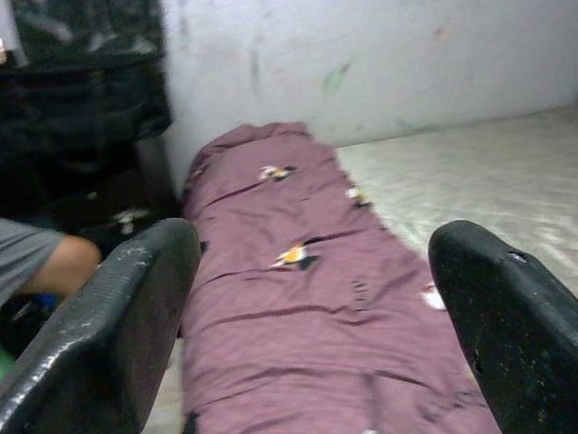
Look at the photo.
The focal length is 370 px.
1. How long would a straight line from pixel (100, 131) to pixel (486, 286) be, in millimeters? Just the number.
1040
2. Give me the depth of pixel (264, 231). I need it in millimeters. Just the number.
904
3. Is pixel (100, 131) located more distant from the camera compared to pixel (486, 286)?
Yes.
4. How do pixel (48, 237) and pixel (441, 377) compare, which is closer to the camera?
pixel (441, 377)
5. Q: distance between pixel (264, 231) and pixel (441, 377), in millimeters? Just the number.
522
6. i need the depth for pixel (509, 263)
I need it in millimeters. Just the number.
69
